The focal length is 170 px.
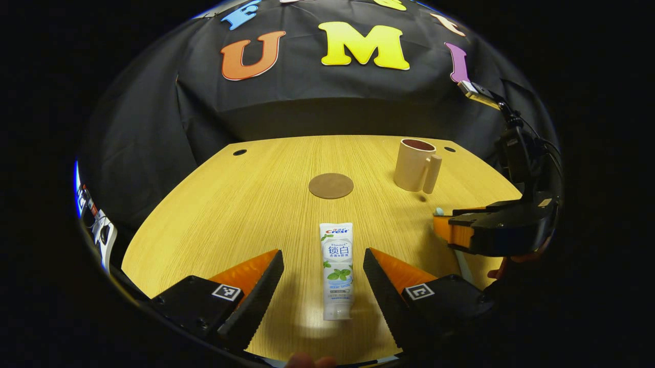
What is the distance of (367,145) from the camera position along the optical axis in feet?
1.529

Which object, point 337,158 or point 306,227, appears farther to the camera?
point 337,158

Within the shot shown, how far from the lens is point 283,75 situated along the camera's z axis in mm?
436

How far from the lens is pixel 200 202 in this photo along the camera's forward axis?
0.855 ft

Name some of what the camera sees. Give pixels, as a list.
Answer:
- toothpaste (337, 271)

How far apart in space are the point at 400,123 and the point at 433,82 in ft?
0.902

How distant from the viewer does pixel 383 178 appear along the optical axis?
314mm

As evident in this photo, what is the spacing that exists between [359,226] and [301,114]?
0.472m

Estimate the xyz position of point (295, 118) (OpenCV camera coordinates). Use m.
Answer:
(-0.113, -0.270, 0.514)

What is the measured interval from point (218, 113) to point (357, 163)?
22.97 inches

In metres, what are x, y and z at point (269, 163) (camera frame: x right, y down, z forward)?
(-0.143, -0.063, 0.384)

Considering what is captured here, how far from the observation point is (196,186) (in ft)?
1.019

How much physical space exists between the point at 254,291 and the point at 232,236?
0.160 m

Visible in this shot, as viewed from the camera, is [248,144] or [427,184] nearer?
[427,184]

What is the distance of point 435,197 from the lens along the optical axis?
25.7 cm

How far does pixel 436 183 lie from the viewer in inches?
11.51

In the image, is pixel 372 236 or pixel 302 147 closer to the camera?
pixel 372 236

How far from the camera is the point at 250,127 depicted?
52.5cm
